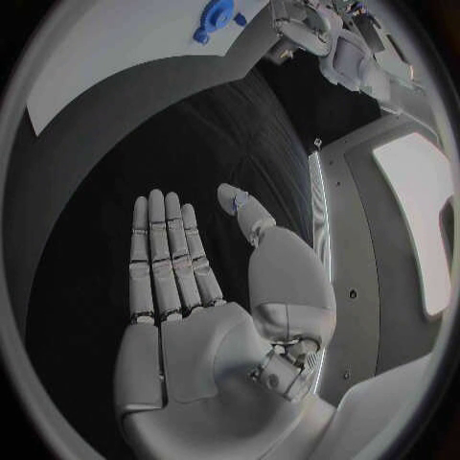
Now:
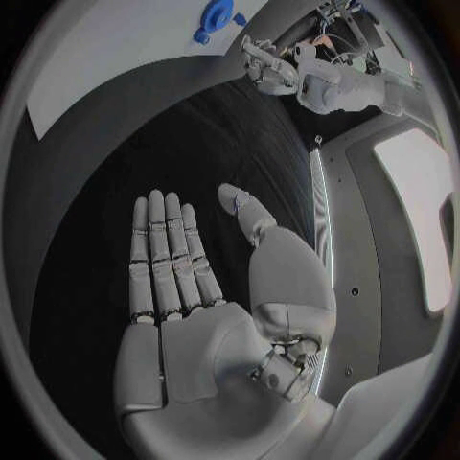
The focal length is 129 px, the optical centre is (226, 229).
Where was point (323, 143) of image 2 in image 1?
[322, 146]
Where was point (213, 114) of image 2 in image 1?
[212, 115]
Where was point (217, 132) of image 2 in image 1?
[216, 133]
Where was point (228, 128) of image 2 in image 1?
[228, 129]
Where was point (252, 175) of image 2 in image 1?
[251, 176]
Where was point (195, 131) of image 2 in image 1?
[195, 132]
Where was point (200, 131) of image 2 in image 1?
[200, 132]
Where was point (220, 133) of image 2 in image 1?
[220, 134]
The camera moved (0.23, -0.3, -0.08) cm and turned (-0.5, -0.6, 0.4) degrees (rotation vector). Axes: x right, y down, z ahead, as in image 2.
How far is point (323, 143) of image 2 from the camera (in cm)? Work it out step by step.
Same point in image 1: (322, 146)
Lens distortion: too large to triangulate
Depth ≈ 226.9 cm
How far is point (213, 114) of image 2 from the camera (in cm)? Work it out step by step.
Same point in image 1: (212, 115)
Lens distortion: too large to triangulate
Depth ≈ 76.6 cm
